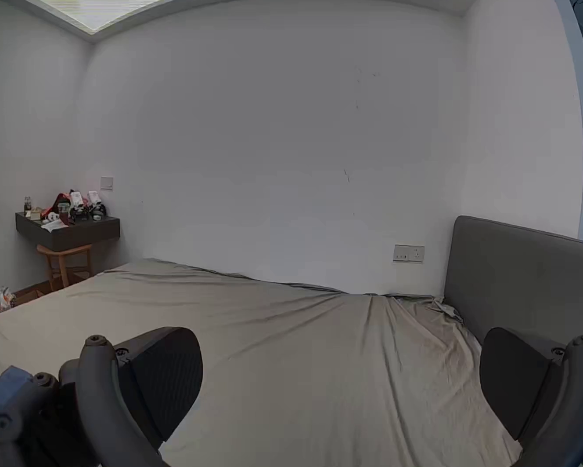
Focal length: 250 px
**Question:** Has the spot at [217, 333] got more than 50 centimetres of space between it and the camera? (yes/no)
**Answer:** Yes

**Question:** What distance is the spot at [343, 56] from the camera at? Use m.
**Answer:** Depth: 1.158 metres.

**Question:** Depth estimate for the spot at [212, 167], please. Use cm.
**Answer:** Estimated at 141.6 centimetres.

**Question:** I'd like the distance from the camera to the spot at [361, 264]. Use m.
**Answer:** The spot at [361, 264] sits about 1.341 metres away.

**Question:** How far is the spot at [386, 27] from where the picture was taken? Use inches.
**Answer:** 42.0 inches or so.

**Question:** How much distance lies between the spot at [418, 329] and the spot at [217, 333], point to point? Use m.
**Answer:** That's roughly 0.826 metres.

